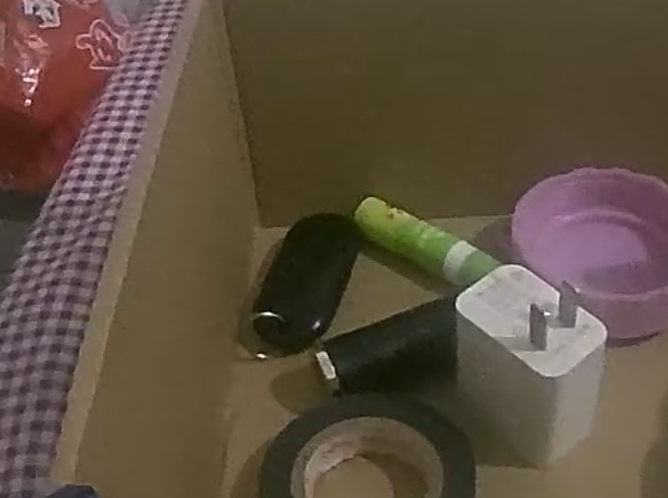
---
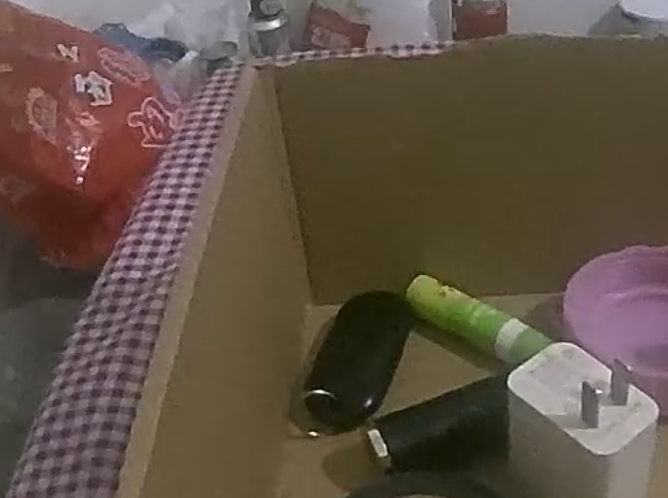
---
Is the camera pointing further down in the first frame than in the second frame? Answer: yes
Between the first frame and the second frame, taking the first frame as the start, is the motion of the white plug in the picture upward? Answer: no
